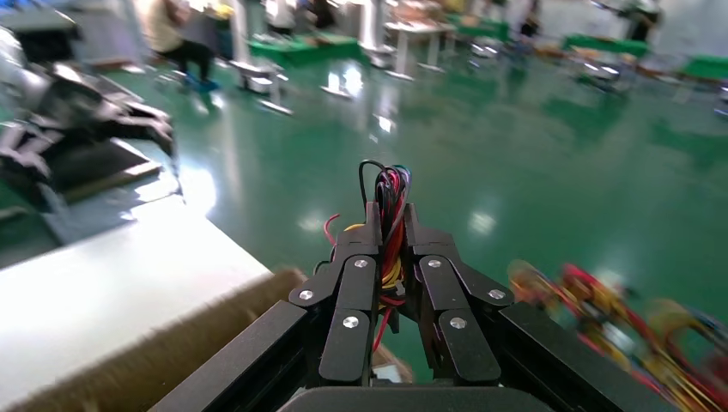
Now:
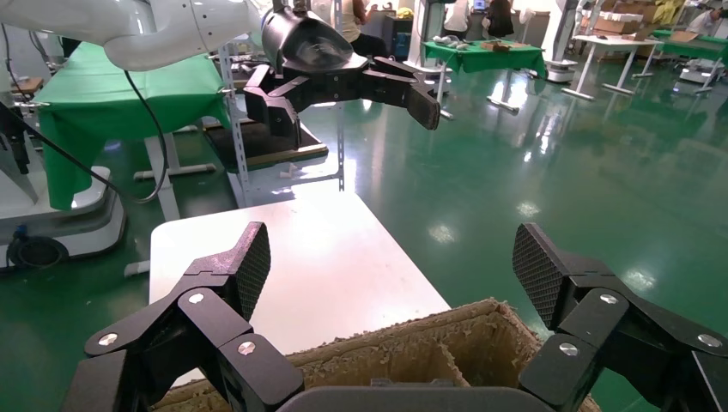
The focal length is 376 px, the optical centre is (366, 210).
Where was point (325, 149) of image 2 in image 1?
[156, 167]
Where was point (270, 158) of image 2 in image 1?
[93, 187]
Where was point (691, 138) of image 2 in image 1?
[493, 102]
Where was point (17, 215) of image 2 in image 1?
out of view
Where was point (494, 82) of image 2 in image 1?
[327, 73]
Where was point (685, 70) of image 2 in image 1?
[476, 47]
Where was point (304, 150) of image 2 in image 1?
[133, 171]
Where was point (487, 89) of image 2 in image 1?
[323, 80]
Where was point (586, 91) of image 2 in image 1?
[408, 72]
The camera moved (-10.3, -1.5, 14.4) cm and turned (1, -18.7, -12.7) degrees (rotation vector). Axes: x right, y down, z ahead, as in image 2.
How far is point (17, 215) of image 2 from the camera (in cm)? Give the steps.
Same point in image 1: out of view, so can't triangulate
Estimated depth ≈ 161.3 cm
